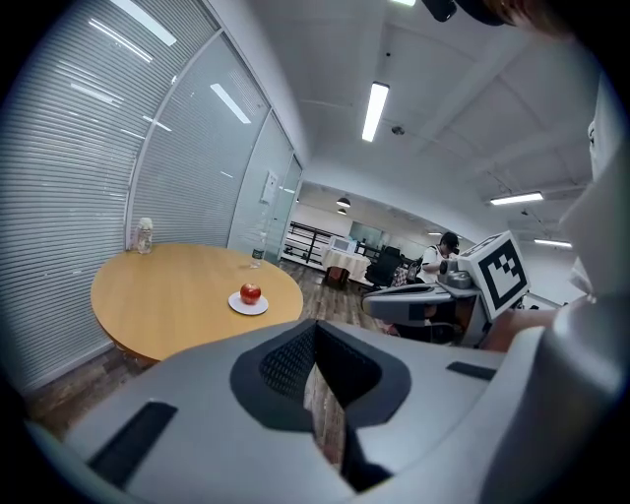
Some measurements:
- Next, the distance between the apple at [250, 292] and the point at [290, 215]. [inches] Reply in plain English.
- The point at [290, 215] lies at a distance from the apple at [250, 292] of about 124.0 in.
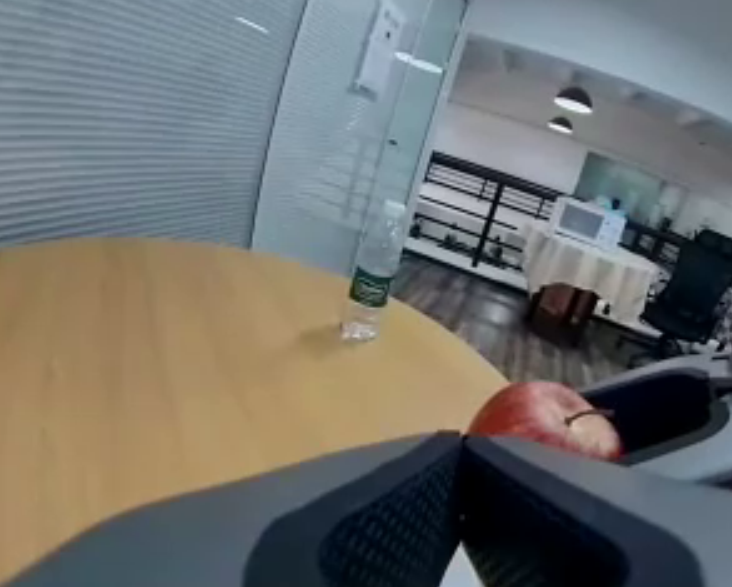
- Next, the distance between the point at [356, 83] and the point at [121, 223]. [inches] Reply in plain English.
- The point at [121, 223] lies at a distance from the point at [356, 83] of about 48.0 in.
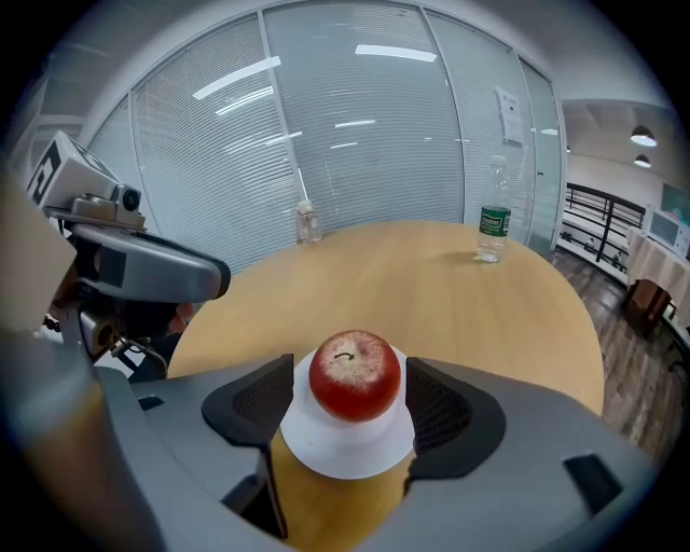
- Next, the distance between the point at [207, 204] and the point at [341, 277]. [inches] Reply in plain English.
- The point at [341, 277] lies at a distance from the point at [207, 204] of about 39.0 in.
